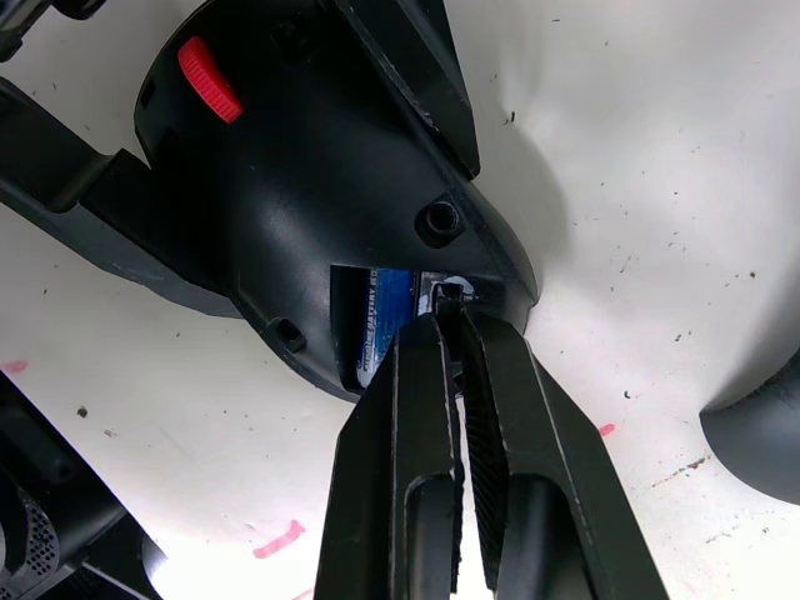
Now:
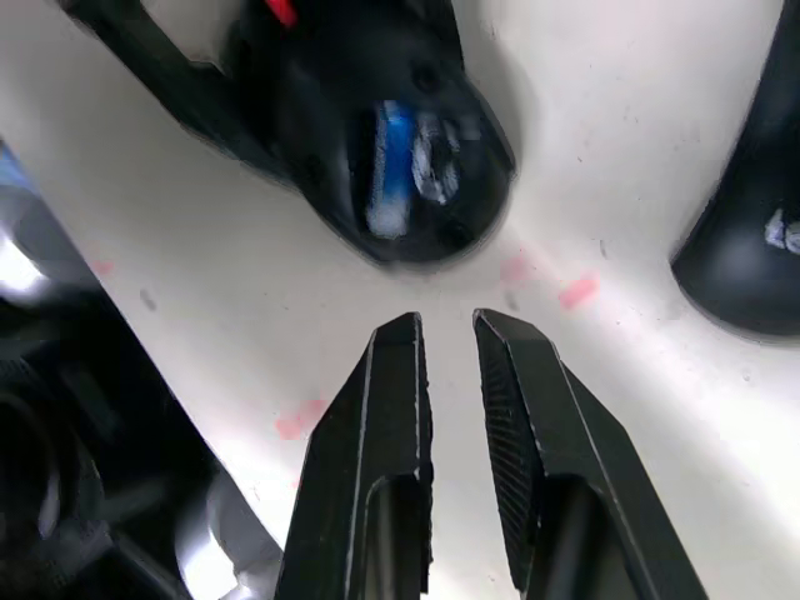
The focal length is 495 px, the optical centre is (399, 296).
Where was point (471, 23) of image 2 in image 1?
[486, 101]
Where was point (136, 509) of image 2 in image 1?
[96, 542]
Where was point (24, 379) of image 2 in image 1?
out of view
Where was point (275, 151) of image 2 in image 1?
[226, 287]
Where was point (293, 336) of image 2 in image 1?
[261, 461]
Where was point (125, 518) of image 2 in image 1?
[84, 552]
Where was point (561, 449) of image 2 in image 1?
on the gripper
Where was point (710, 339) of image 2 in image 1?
[735, 489]
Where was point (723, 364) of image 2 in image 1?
[744, 514]
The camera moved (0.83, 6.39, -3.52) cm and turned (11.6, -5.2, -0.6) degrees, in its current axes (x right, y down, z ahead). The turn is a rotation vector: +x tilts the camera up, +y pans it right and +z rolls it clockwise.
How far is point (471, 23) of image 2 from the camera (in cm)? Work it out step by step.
Match in image 1: (486, 101)
Lens distortion: small
With the camera's turn undone = (486, 101) rotated by (-11.6, 5.2, 0.6) degrees = (529, 208)
Shift in y = 208 - 23 = 185 px
Pixels from centre = 208 - 296 = -88 px
Depth = (focal length × move down - pixels from centre × move ahead) / shift = (495 × 6.39 - (-88) × (-3.52)) / 185 = (3163.05 - 309.76) / 185 = 2853.29 / 185 = 15.4 cm
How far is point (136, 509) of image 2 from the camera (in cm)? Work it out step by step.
Match in image 1: (96, 542)
Lens distortion: small
With the camera's turn undone = (96, 542) rotated by (-11.6, 5.2, 0.6) degrees = (117, 661)
Shift in y = 661 - 509 = 152 px
Pixels from centre = 661 - 296 = 365 px
Depth = (focal length × move down - pixels from centre × move ahead) / shift = (495 × 6.39 - 365 × (-3.52)) / 152 = (3163.05 - (-1284.8)) / 152 = 4447.85 / 152 = 29.3 cm
